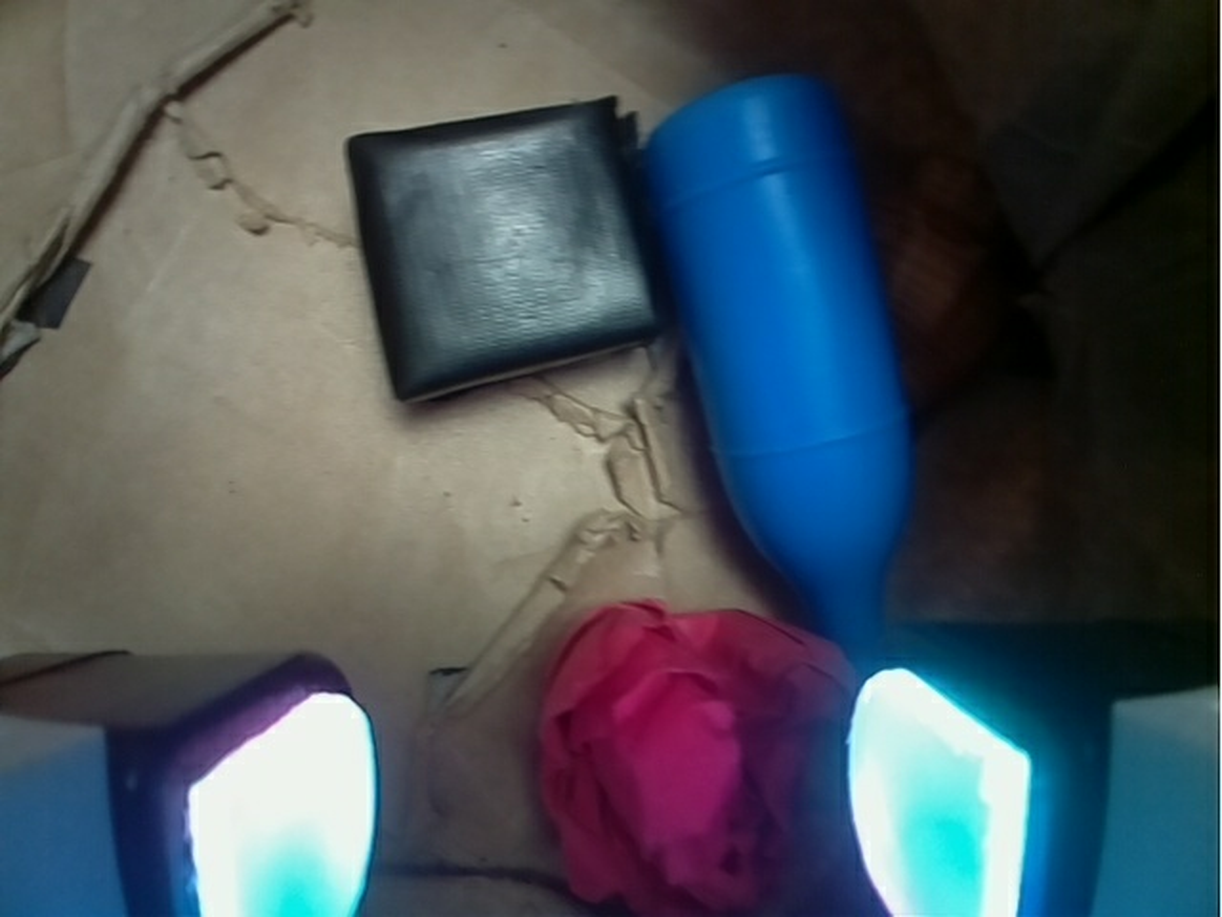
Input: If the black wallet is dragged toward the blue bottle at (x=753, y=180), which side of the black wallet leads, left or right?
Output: Right
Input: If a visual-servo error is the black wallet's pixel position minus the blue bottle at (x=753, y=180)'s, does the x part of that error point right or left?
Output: Left
